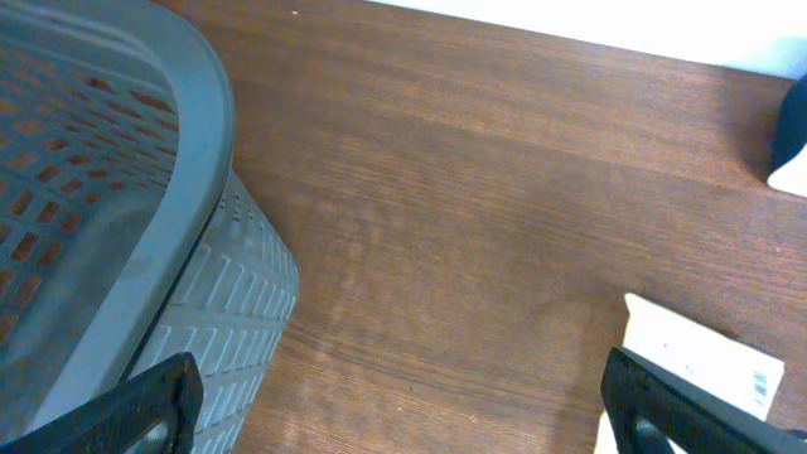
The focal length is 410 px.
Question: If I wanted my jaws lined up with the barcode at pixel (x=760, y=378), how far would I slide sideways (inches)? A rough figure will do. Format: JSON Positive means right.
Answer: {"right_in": 12}

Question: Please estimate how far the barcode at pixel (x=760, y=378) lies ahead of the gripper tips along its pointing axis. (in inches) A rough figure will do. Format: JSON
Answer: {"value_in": 7}

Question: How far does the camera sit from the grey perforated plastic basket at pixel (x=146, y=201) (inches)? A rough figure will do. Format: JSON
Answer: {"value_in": 16}

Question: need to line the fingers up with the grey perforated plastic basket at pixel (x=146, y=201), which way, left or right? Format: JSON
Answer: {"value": "left"}

